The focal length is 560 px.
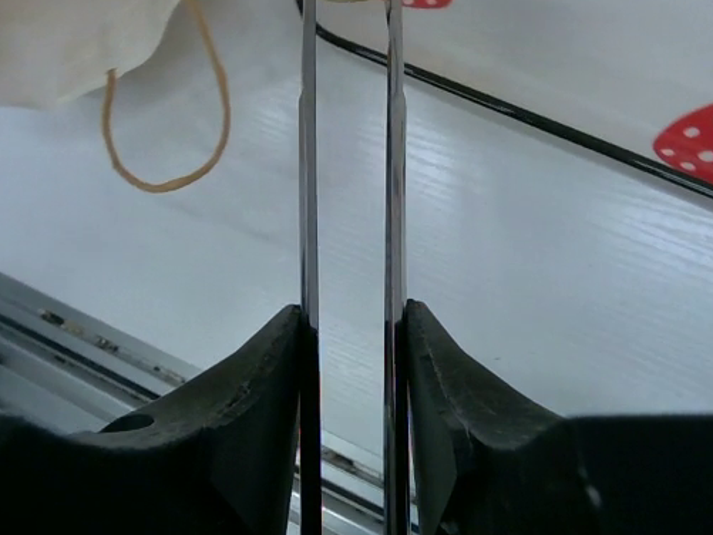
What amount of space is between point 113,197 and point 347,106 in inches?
6.95

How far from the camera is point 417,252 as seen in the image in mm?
319

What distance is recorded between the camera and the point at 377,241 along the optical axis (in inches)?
12.85

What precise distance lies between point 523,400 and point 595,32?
269 millimetres

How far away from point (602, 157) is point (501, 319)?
10.1 centimetres

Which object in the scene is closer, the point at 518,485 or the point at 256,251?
the point at 518,485

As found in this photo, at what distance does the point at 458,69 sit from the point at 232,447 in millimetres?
284

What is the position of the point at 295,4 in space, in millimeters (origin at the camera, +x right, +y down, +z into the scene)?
(-38, -163, 342)

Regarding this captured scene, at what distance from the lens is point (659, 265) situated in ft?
0.92

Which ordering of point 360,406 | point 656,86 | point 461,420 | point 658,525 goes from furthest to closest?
point 360,406 > point 656,86 > point 461,420 > point 658,525

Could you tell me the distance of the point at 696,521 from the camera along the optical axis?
1.19 inches

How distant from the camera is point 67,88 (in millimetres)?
336

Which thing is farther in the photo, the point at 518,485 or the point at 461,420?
the point at 461,420

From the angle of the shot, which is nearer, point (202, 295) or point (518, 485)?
point (518, 485)

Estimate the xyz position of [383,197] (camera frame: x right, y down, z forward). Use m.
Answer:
(0.016, -0.041, 0.325)

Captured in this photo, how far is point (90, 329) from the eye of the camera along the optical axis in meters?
0.39

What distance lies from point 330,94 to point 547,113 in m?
0.13

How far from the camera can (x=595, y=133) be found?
286 mm

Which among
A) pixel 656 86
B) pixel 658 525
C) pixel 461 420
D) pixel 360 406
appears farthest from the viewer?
pixel 360 406

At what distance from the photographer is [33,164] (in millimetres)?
409

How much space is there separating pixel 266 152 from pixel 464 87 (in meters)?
0.13

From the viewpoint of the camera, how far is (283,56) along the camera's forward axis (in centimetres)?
34.5

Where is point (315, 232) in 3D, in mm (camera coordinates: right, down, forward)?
(-24, -21, 337)
